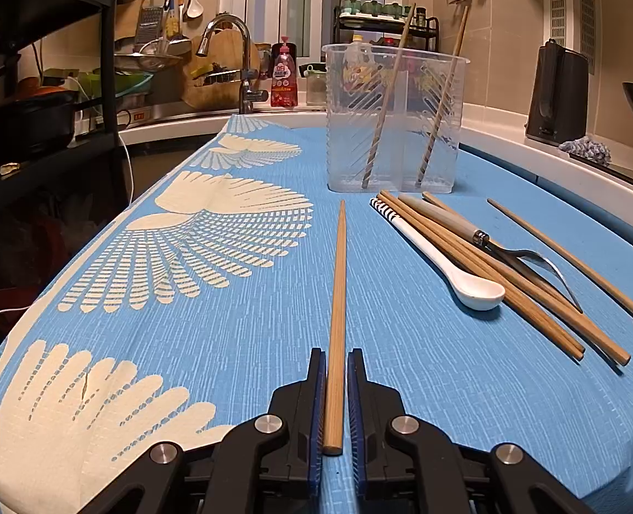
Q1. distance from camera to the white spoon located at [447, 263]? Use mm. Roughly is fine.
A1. about 193 mm

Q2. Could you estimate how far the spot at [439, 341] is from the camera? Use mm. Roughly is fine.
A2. about 141 mm

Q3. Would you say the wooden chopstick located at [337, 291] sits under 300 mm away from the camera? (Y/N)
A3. Y

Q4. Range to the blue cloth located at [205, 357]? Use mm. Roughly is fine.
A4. about 132 mm

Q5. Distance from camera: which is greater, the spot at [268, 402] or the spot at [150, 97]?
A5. the spot at [150, 97]

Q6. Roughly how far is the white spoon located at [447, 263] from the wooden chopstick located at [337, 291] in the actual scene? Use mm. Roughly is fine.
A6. about 70 mm

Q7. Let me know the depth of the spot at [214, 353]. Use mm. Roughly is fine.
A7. about 134 mm

